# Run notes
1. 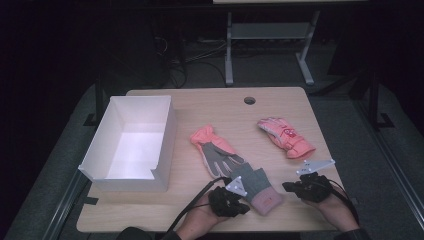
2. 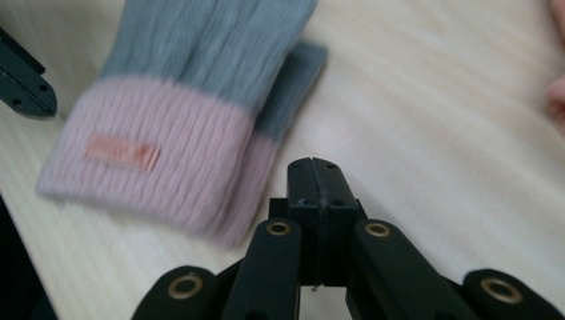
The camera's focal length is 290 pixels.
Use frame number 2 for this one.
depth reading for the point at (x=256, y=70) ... 135 millimetres
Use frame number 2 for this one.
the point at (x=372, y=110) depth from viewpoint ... 150 millimetres
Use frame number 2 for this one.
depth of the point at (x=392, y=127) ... 146 millimetres
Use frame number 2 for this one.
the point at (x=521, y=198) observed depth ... 127 millimetres
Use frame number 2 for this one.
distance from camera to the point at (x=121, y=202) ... 115 millimetres
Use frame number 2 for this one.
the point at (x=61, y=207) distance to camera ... 146 millimetres
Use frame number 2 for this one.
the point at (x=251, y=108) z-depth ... 130 millimetres
